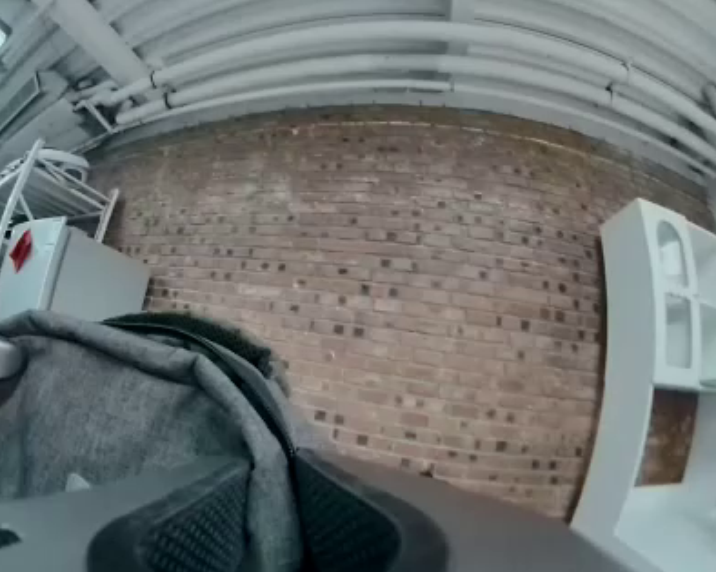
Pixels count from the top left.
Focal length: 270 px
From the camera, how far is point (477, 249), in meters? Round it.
Looks like 1.20 meters.
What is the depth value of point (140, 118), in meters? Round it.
1.34 meters.
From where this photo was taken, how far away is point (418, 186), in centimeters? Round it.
129 centimeters, roughly.
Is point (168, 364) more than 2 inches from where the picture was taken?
Yes.
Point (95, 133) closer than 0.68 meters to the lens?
No.
